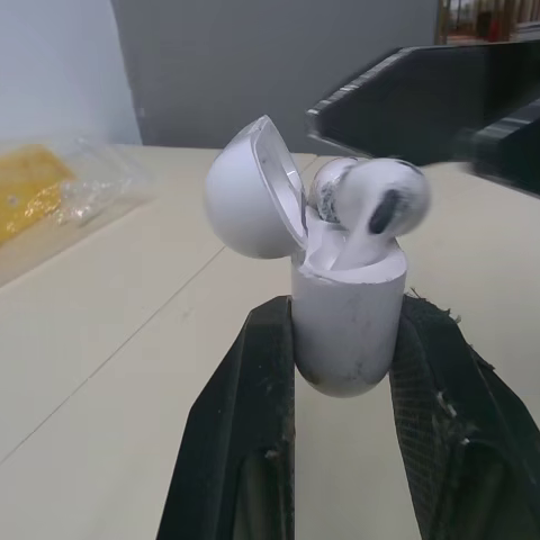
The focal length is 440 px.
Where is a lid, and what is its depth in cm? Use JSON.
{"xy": [254, 199], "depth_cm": 7.0}
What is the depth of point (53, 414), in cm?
24.5
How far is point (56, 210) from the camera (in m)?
0.471
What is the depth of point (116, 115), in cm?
79.8
